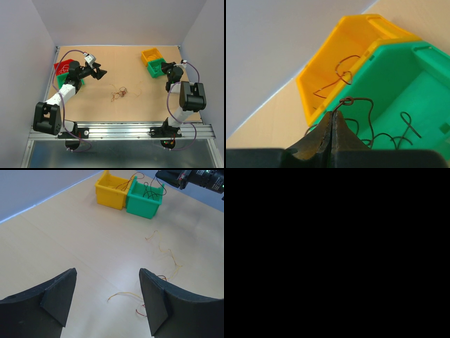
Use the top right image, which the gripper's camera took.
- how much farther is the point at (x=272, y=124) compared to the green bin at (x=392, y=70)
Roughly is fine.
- 30cm
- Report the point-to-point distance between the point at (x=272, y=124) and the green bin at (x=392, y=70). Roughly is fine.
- 42cm
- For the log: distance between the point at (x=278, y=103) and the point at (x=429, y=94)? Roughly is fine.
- 45cm
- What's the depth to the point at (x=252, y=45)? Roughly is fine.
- 46cm
